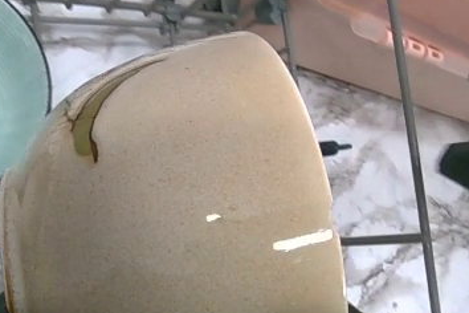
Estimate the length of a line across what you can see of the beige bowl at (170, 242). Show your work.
Physical span ≈ 6.8 cm
Opposite edges: (7, 292), (335, 233)
Span in pixels = √((335 − 7)² + (292 − 233)²) = 333 px
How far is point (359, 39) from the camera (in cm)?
35.2
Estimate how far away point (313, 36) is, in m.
0.367
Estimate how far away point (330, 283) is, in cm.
9.6
